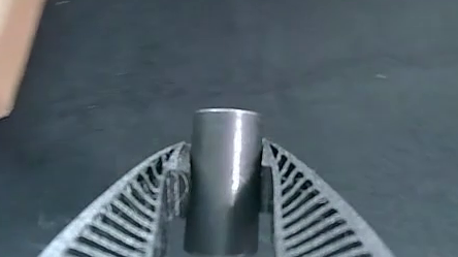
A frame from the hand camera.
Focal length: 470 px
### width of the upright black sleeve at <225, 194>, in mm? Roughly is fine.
19 millimetres.

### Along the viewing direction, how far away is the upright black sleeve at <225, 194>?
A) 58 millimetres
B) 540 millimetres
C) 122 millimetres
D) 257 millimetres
C)

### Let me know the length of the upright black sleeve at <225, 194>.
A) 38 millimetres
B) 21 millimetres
A)

